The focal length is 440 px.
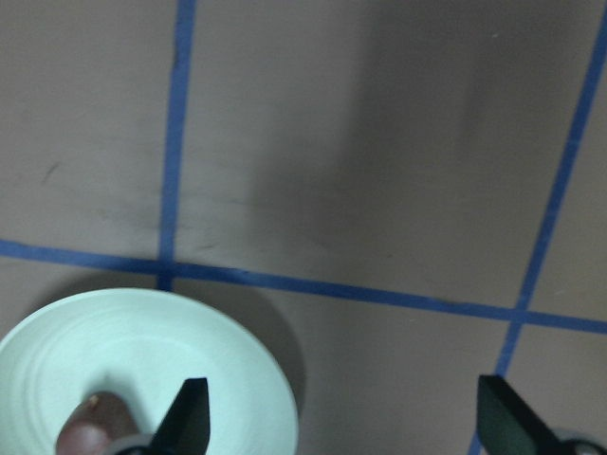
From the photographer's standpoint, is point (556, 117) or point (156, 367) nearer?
point (556, 117)

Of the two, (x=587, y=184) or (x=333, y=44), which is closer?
(x=333, y=44)

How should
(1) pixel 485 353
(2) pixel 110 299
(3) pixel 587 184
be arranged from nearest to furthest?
(2) pixel 110 299 < (3) pixel 587 184 < (1) pixel 485 353

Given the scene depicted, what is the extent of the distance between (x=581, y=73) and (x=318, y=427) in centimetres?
29.2

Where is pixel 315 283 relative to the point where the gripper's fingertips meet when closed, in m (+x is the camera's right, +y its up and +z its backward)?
(-0.007, 0.021, -0.128)

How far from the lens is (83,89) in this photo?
0.247 meters

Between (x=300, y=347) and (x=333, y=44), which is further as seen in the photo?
(x=300, y=347)

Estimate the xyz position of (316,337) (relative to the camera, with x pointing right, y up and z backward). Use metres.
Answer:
(0.006, -0.076, -0.300)

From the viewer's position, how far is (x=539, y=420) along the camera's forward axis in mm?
116

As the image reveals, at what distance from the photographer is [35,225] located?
266 mm

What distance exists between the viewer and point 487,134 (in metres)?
0.269

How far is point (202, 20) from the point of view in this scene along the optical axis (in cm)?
24.1

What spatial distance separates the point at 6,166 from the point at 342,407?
268 mm

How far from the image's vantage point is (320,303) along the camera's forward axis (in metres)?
0.293

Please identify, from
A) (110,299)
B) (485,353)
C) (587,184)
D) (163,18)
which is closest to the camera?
(163,18)

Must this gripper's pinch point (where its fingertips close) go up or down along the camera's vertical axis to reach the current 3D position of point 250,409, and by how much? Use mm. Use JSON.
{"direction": "down", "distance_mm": 68}

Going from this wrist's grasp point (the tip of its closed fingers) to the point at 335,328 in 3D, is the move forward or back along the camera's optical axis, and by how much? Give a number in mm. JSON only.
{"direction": "forward", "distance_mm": 138}

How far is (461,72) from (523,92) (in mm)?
41

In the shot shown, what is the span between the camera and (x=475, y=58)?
0.841 ft

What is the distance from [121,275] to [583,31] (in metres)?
0.316

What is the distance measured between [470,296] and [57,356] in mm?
278

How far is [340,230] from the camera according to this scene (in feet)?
0.918

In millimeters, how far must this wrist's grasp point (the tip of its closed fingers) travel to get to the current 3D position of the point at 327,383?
159

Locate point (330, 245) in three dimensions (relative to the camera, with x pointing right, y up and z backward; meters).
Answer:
(0.015, -0.012, -0.282)

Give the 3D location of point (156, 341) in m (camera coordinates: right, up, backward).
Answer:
(-0.099, -0.076, -0.288)

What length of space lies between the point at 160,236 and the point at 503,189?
21.8 cm

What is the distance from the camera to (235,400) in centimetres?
30.4
